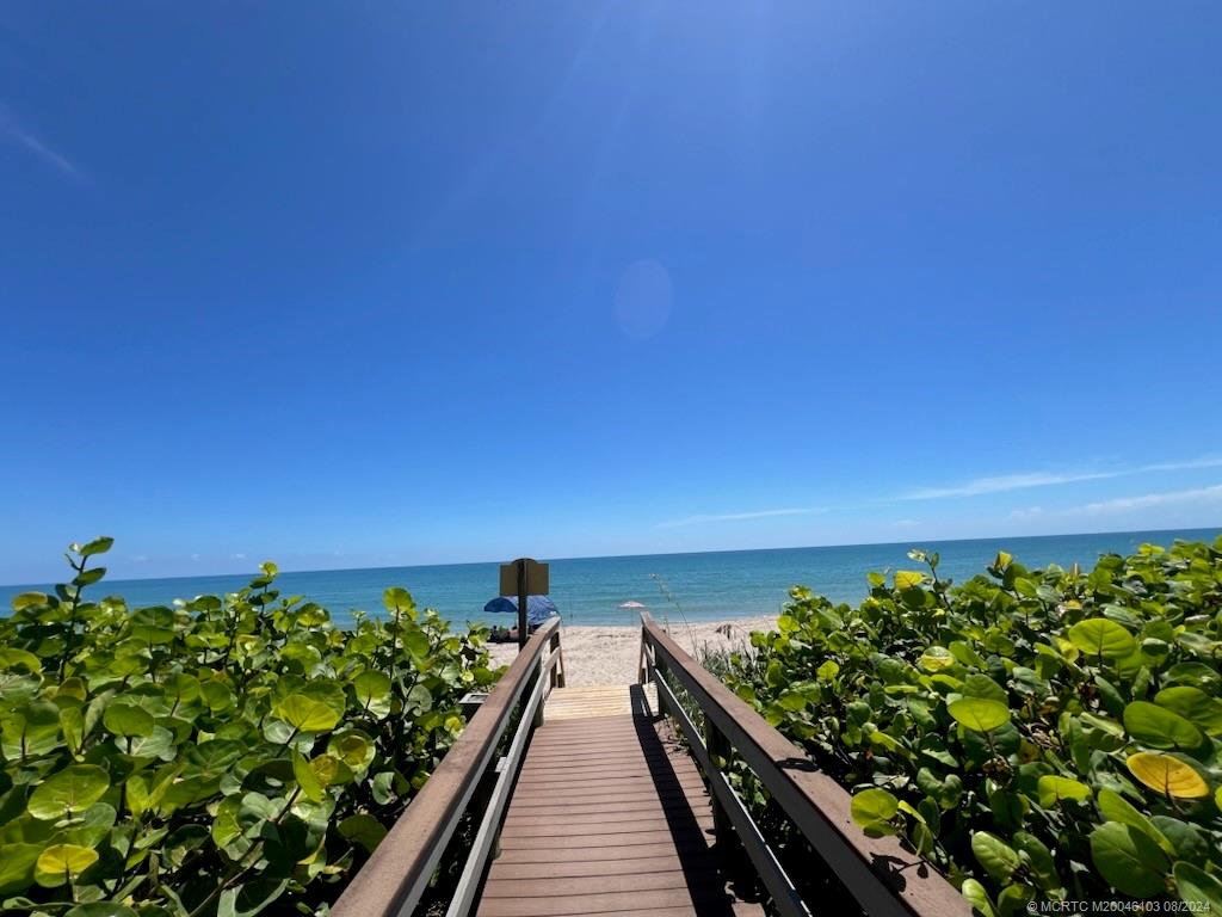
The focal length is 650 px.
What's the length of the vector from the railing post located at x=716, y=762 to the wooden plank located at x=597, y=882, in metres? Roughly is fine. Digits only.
0.7
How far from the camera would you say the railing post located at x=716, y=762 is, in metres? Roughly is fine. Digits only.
3.1
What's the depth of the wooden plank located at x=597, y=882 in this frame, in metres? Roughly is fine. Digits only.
2.9
